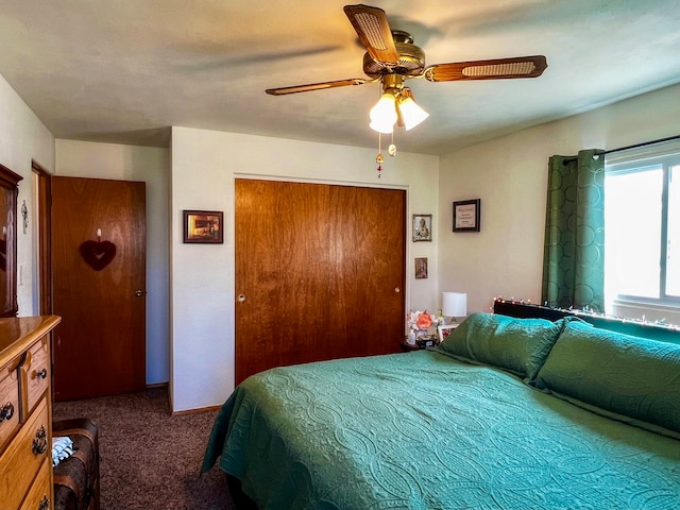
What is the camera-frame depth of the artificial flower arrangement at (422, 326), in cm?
328.7
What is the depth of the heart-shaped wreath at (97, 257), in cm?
363.1
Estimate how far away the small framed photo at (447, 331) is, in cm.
322.5
